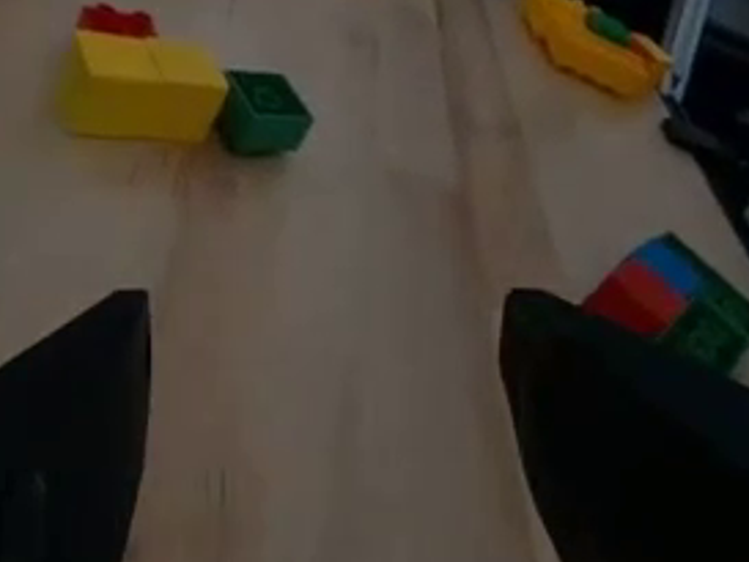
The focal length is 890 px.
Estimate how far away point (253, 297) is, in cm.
32.2
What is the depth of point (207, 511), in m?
0.249
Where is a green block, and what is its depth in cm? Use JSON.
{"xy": [267, 119], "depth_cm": 37.1}
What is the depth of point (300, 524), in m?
0.258
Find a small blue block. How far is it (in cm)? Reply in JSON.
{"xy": [659, 256], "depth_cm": 40.6}
